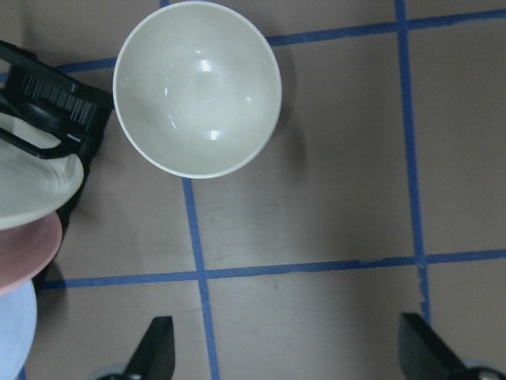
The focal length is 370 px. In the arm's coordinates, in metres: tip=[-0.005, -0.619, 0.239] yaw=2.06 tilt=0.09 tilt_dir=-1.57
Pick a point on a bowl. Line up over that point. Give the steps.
Bowl: at (198, 79)
Where the gripper would land: (285, 227)
Error right in the picture ~ -0.090 m
Error up in the picture ~ 0.160 m
Picture right, in the arm's axes = (cos(yaw), sin(yaw)) = (cos(2.06), sin(2.06)) = (-0.470, 0.883)
Picture up, in the arm's axes = (-sin(yaw), cos(yaw)) = (-0.883, -0.470)
Move = error right * picture right + error up * picture up = -0.090 * (-0.470, 0.883) + 0.160 * (-0.883, -0.470) = (-0.099, -0.155) m
Goal = tip + move = (-0.005, -0.619) + (-0.099, -0.155) = (-0.104, -0.774) m
Distance to move = sqrt((-0.099)**2 + (-0.155)**2) = 0.184 m
Lined up to begin with (within 0.02 m)? 0.184 >= 0.02, so no
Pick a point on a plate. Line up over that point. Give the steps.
Plate: at (28, 245)
Where the gripper would land: (285, 227)
Error right in the picture ~ -0.240 m
Error up in the picture ~ -0.002 m
Picture right, in the arm's axes = (cos(yaw), sin(yaw)) = (cos(2.06), sin(2.06)) = (-0.470, 0.883)
Picture up, in the arm's axes = (-sin(yaw), cos(yaw)) = (-0.883, -0.470)
Move = error right * picture right + error up * picture up = -0.240 * (-0.470, 0.883) + (-0.002) * (-0.883, -0.470) = (0.115, -0.211) m
Goal = tip + move = (-0.005, -0.619) + (0.115, -0.211) = (0.110, -0.830) m
Distance to move = sqrt(0.115**2 + (-0.211)**2) = 0.240 m
Lined up to begin with (within 0.02 m)? 0.240 >= 0.02, so no
